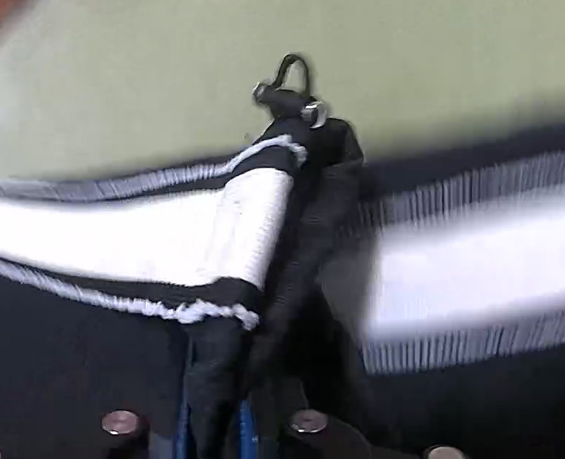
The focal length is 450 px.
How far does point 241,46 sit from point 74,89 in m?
0.184

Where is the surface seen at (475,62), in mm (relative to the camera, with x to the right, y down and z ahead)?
(92, -75, 186)

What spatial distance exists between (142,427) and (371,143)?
0.489 feet

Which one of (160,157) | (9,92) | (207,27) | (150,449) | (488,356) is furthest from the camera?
(9,92)

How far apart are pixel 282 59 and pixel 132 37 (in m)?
0.191

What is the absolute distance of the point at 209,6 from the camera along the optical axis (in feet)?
1.062

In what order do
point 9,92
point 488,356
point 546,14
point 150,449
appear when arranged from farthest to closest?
point 9,92
point 546,14
point 488,356
point 150,449

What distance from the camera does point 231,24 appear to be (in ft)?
0.965

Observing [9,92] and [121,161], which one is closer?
[121,161]

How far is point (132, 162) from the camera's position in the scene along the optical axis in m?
0.260

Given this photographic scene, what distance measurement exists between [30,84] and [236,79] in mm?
320

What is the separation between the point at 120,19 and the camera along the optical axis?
403mm

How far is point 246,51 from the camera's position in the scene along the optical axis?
0.268 m

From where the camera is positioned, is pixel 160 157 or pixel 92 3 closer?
pixel 160 157

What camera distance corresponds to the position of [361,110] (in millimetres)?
201

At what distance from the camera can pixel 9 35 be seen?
2.152 ft

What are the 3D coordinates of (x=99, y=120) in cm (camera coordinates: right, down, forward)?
(-13.4, -8.1, 31.0)

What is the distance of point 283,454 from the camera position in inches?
3.12

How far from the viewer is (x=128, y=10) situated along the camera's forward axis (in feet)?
1.338

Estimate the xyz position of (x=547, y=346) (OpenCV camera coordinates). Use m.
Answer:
(0.086, 0.037, 0.123)

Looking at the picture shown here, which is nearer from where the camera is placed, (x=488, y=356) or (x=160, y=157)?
(x=488, y=356)

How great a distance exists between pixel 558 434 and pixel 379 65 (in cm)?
17.9

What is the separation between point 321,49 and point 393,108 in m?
0.069
